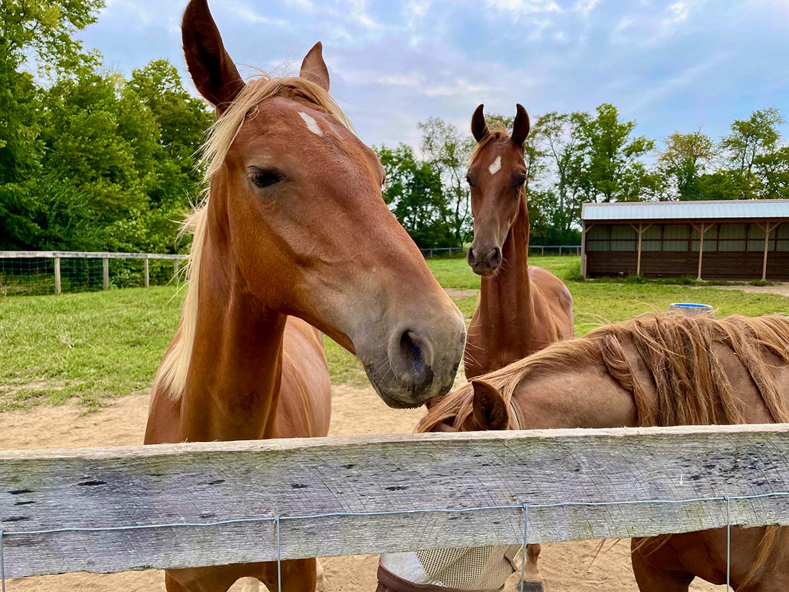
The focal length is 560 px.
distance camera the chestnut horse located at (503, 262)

2.20 m

